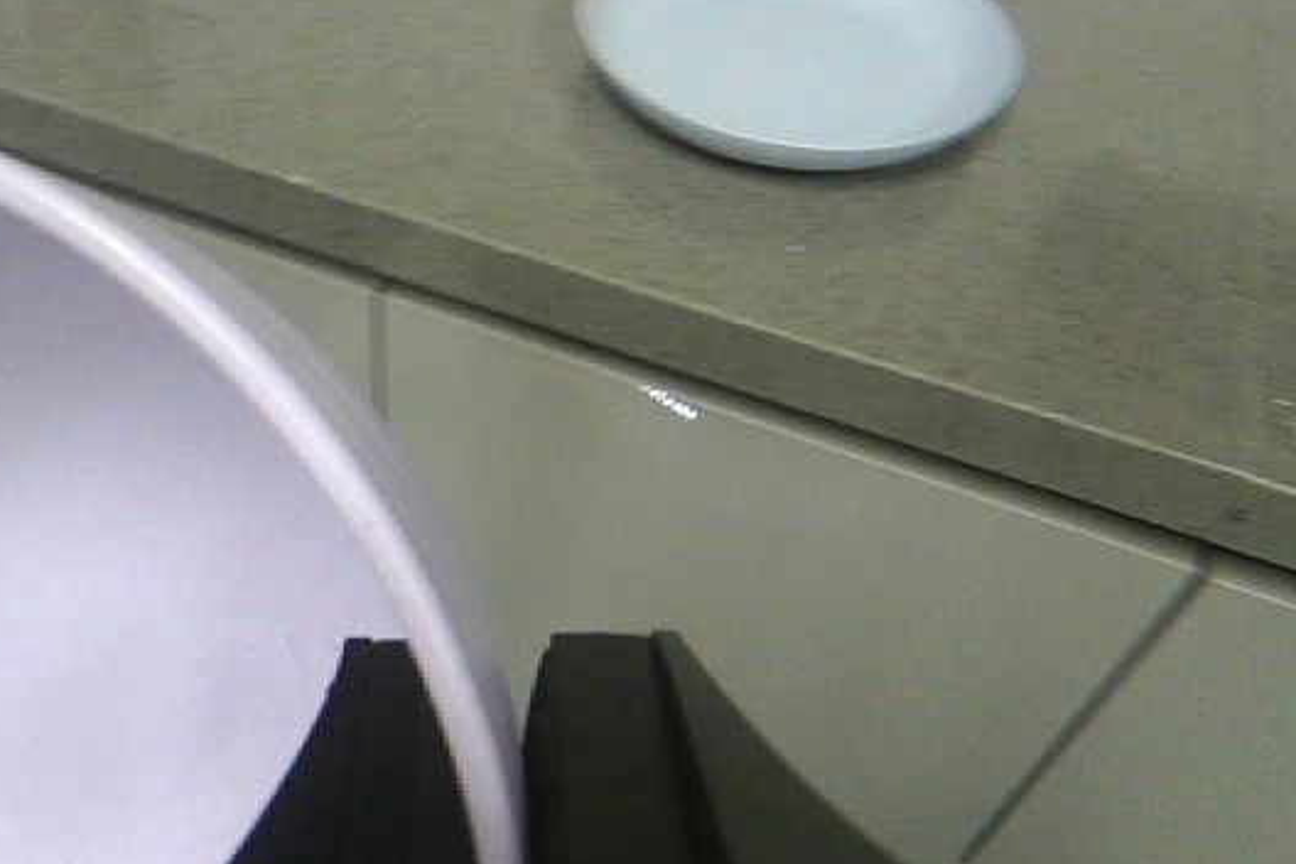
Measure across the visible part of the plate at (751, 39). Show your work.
Real span ~ 22.6 cm
Opposite edges: (577, 18), (1023, 74)
Apparent span = sqrt((1023 - 577)**2 + (74 - 18)**2) = 450 px
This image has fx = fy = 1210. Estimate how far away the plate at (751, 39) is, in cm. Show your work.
Depth = focal length * real span / apparent span = 1210 * 22.6 / 450 = 60.8 cm
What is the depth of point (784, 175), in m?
0.597
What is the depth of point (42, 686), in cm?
16.9
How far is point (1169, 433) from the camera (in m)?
0.497
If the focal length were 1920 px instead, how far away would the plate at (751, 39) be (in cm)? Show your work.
Depth = focal length * real span / apparent span = 1920 * 22.6 / 450 = 96.4 cm
